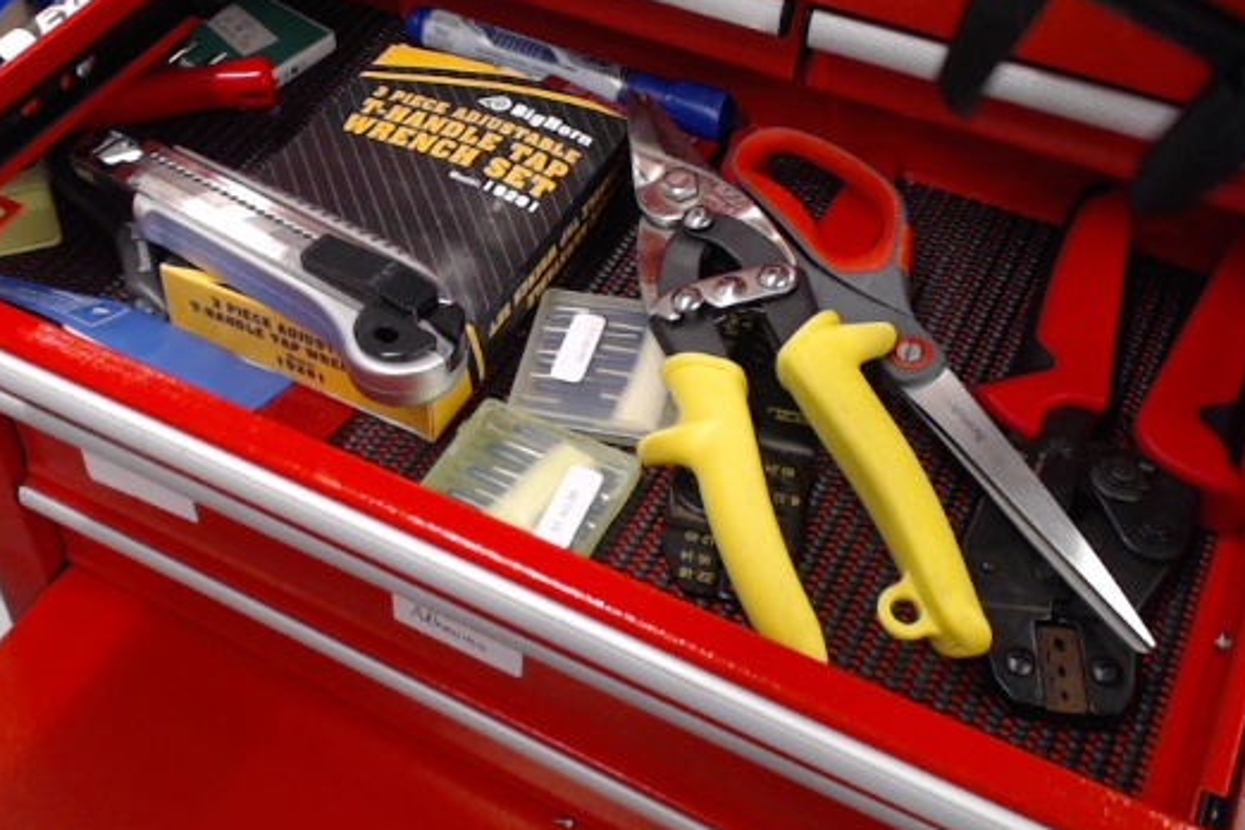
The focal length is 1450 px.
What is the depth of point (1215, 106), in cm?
34.6
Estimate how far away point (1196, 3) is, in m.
0.322
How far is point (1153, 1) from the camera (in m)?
0.323
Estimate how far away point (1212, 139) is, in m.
0.332
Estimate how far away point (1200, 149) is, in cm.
33.8
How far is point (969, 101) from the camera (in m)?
0.352
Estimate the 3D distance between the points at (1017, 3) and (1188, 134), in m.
0.064
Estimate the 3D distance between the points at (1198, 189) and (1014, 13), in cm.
6.2
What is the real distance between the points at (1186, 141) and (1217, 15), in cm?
4.1
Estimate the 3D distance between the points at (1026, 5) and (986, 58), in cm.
1.7
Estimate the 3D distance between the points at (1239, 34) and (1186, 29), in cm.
1.1
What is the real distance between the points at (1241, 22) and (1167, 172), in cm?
4.5
